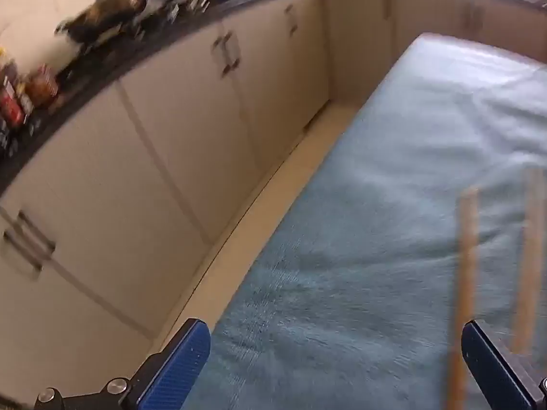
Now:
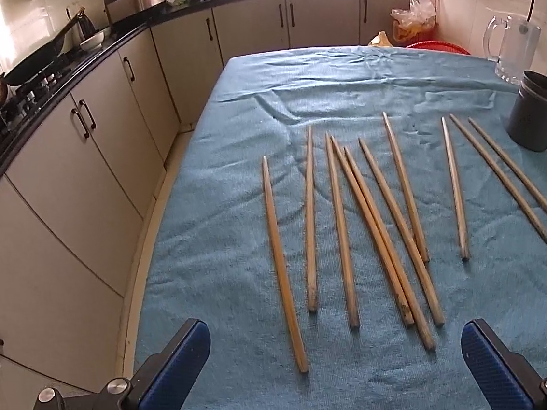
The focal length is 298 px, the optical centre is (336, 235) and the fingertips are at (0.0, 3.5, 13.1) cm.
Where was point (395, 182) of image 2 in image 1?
out of view
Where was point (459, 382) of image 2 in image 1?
out of view
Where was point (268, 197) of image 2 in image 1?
[466, 266]
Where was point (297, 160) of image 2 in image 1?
[512, 215]
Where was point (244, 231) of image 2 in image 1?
[413, 315]
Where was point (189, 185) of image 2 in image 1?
[341, 187]
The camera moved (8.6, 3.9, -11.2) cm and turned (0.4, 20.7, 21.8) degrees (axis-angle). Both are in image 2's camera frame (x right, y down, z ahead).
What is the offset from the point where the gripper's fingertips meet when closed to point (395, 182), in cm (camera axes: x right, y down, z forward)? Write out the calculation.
Match in image 1: out of view, so can't triangulate
Estimated depth ~ 30.7 cm
Right of the camera ~ 6.2 cm
Down from the camera ~ -5.6 cm
From the fingertips = (right, down, depth) - fingertips = (6.2, -5.6, 30.7) - (0.0, 3.5, 13.1) = (6.2, -9.1, 17.6) cm
Between the fingers? no
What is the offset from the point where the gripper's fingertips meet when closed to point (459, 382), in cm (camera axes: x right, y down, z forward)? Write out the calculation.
Match in image 1: out of view, so can't triangulate
Estimated depth ~ 18.3 cm
Right of the camera ~ 8.9 cm
Down from the camera ~ 10.7 cm
From the fingertips = (right, down, depth) - fingertips = (8.9, 10.7, 18.3) - (0.0, 3.5, 13.1) = (8.9, 7.2, 5.2) cm
Between the fingers? no
